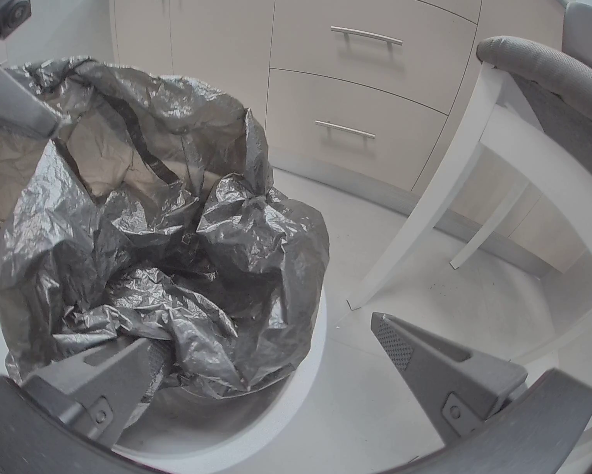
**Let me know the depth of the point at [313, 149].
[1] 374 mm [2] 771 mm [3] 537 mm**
3

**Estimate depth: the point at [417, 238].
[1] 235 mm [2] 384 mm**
1

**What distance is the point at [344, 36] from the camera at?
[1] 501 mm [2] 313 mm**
2

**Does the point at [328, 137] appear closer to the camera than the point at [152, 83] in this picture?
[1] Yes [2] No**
2

